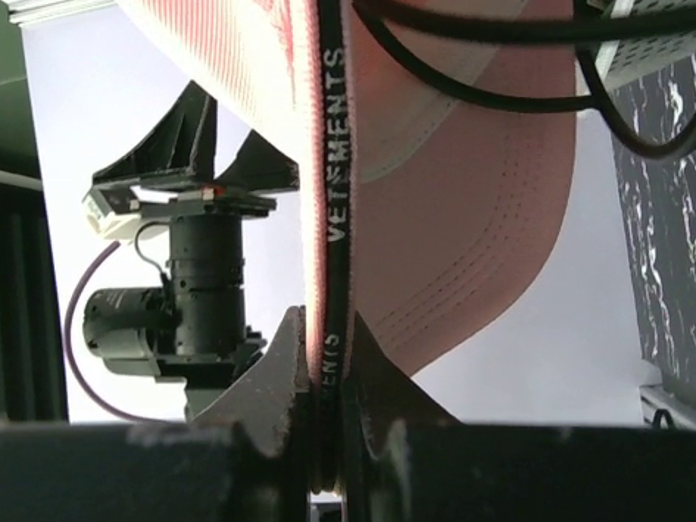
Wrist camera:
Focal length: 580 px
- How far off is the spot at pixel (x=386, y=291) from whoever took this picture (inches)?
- 6.6 inches
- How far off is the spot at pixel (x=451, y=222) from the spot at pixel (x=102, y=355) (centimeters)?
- 36.4 centimeters
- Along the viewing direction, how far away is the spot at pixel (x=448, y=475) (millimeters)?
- 32 millimeters
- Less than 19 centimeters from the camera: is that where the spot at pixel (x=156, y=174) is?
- no
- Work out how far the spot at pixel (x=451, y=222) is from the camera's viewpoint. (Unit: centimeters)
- 17.4 centimeters
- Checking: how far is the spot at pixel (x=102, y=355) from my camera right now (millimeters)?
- 448 millimeters
